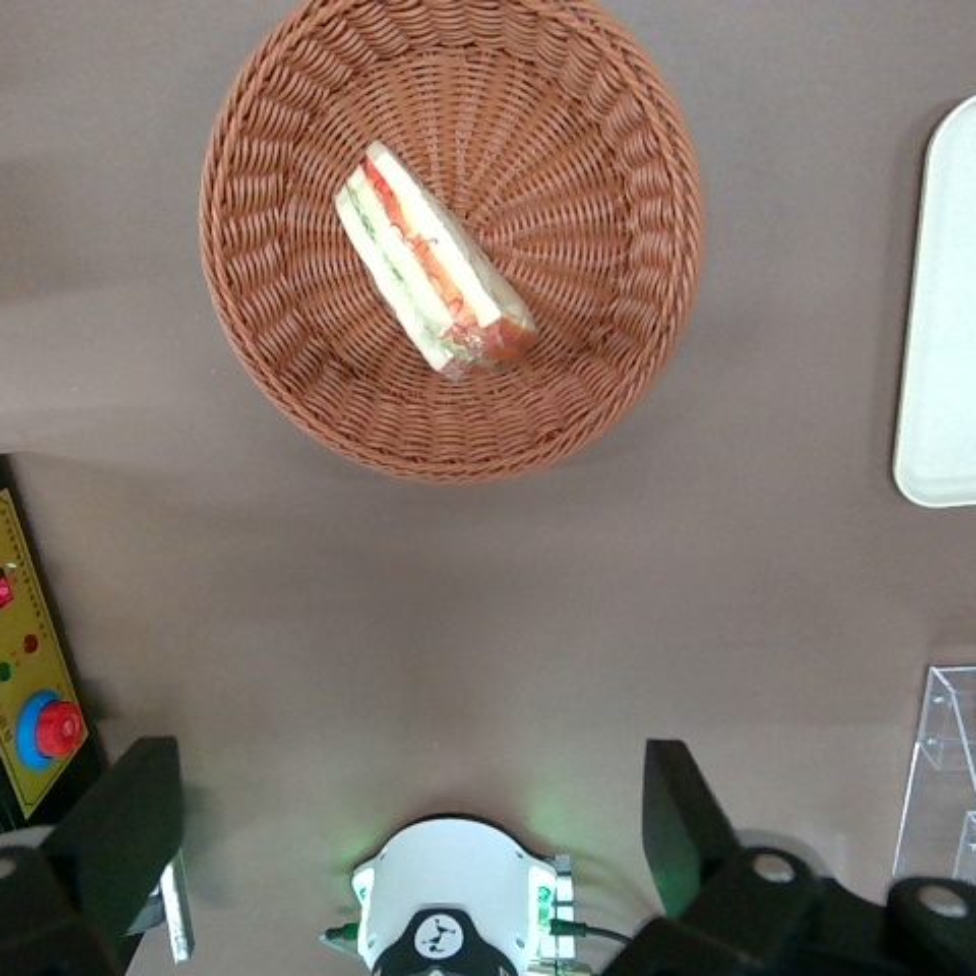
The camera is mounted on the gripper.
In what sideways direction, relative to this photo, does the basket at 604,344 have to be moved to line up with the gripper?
left
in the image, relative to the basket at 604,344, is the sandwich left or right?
left
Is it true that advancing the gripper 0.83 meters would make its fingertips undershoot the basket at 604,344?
nope
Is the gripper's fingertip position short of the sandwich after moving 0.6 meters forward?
nope
